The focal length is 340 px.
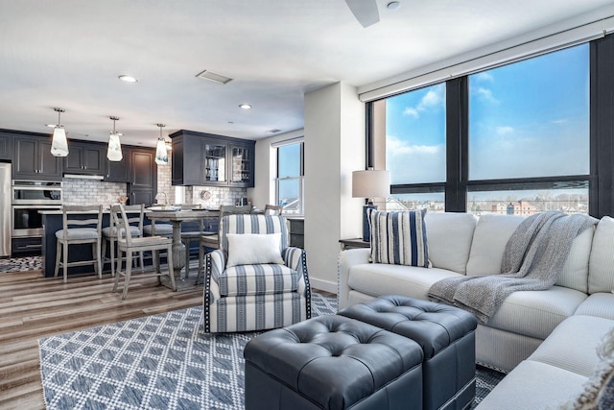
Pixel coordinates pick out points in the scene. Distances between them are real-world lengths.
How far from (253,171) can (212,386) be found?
549cm

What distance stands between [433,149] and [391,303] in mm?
2206

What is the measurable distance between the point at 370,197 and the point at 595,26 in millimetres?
2127

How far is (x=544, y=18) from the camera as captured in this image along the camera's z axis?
101 inches

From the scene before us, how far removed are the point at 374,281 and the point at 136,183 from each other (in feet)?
21.6

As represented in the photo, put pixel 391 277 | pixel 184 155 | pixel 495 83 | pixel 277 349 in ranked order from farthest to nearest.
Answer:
pixel 184 155 > pixel 495 83 > pixel 391 277 > pixel 277 349

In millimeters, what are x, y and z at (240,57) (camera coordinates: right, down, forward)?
(-623, -1380, 3188)

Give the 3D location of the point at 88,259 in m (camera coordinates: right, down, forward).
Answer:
(-3.03, 0.76, 4.75)

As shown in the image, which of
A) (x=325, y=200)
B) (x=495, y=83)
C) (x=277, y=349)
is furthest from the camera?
(x=325, y=200)

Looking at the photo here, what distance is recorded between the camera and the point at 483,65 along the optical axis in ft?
9.93

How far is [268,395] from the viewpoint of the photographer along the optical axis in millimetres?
1267

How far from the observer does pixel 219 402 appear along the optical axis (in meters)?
1.68

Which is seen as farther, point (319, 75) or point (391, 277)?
point (319, 75)

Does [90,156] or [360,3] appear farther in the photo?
[90,156]

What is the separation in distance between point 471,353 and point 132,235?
172 inches

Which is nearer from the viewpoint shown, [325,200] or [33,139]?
[325,200]

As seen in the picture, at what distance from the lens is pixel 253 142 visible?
23.1 ft

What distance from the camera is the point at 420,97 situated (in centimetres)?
369

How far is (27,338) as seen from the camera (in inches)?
97.6

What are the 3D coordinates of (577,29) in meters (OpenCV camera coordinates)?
(2.00, -1.30, 2.52)

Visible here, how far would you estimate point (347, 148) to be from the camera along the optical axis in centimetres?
387

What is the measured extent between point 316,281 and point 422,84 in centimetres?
245

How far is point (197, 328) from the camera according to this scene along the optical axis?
2674mm
